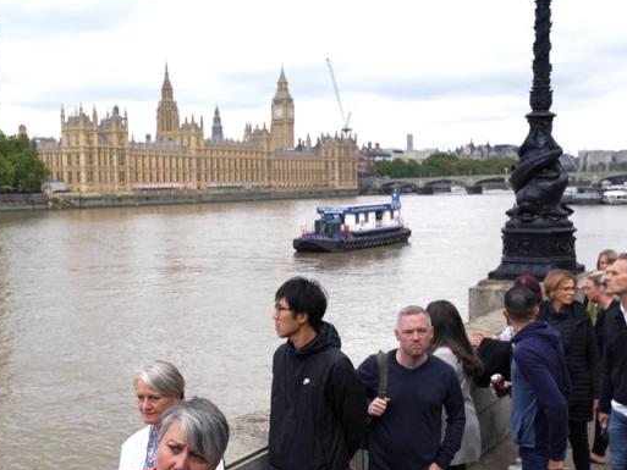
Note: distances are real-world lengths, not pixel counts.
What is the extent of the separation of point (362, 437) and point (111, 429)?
7645mm

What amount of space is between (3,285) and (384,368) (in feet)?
74.4

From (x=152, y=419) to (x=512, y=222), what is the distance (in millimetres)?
6240

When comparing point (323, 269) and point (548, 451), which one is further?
point (323, 269)

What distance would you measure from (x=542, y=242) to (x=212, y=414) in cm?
654

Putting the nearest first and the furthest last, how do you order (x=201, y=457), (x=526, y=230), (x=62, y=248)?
(x=201, y=457), (x=526, y=230), (x=62, y=248)

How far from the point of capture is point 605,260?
6498 millimetres

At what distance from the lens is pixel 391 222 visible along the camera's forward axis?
144 ft

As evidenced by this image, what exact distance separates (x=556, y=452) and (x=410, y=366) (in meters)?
0.76

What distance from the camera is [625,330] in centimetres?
422

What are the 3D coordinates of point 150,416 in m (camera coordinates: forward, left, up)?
(2.68, 0.56, -0.63)

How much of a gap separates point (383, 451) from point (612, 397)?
1572mm

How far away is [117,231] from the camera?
1988 inches

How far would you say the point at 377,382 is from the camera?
135 inches

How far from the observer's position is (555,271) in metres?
4.95

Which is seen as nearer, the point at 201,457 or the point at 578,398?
the point at 201,457

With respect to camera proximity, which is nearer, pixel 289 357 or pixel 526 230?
pixel 289 357

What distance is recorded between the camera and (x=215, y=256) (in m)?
34.3

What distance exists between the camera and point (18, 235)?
4496 centimetres

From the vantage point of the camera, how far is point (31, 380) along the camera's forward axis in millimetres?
12536

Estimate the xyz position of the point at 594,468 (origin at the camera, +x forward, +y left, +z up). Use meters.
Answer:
(5.46, -1.90, -1.59)

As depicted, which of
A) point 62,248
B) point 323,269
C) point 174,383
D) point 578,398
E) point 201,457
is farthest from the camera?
point 62,248

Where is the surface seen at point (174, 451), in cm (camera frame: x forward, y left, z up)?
(194, 35, -54)
